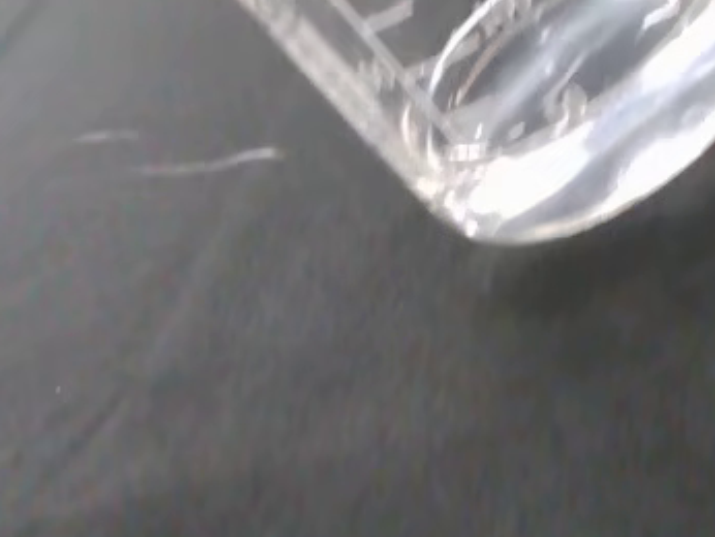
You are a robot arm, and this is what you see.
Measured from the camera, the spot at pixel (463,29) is 17 cm away.
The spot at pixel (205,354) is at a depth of 24 cm.
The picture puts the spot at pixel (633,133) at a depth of 18 cm.
